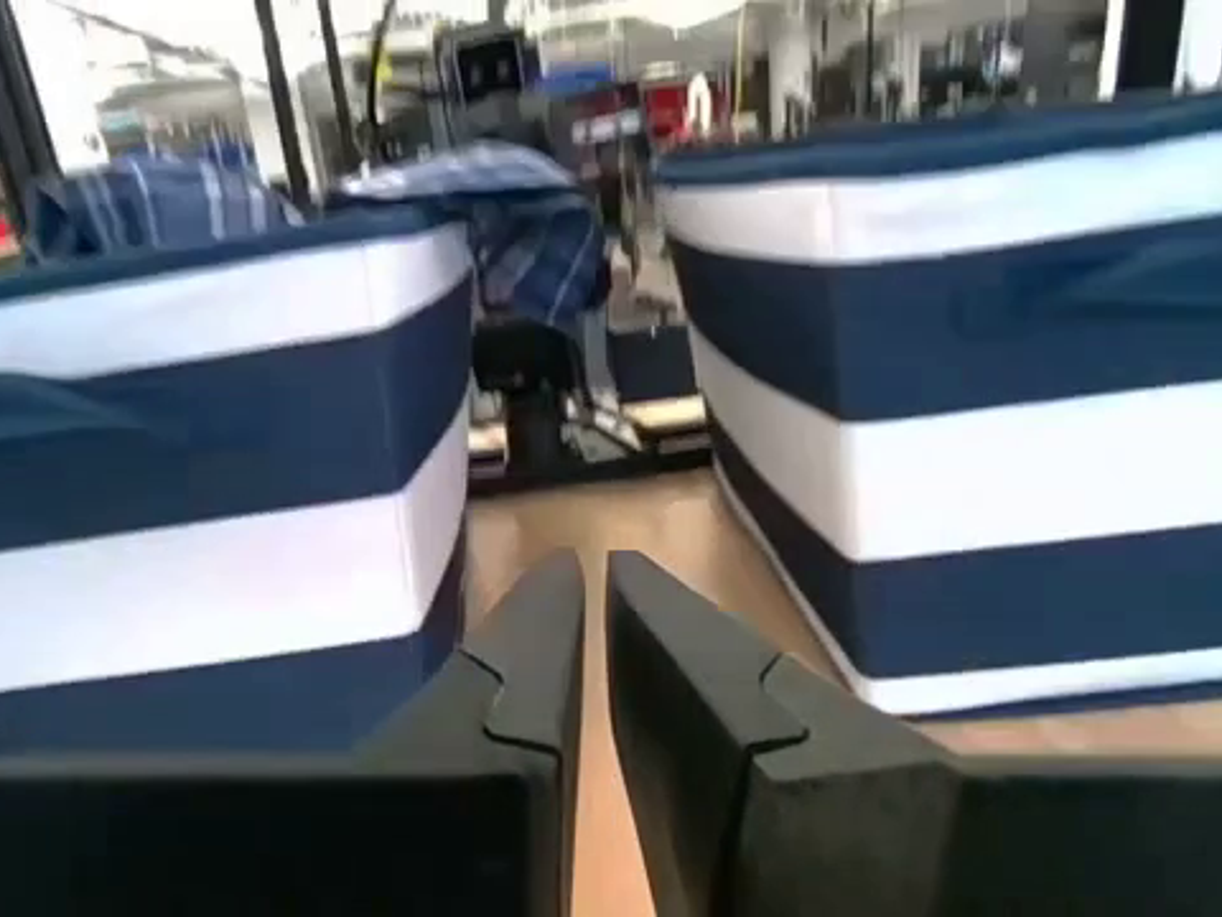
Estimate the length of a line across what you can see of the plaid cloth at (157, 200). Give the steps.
True span ~ 10.1 cm
Edge pixels: (31, 214), (274, 189)
Apparent span = sqrt((274 - 31)**2 + (214 - 189)**2) = 244 px
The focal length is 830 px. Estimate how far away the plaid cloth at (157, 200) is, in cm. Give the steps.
Distance from the camera = focal length * true span / apparent span = 830 * 10.1 / 244 = 34.4 cm
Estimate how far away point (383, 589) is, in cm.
34.5
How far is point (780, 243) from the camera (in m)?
0.34
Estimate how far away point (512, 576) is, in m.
0.57
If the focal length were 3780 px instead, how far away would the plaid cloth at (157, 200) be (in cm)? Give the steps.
Distance from the camera = focal length * true span / apparent span = 3780 * 10.1 / 244 = 156.5 cm
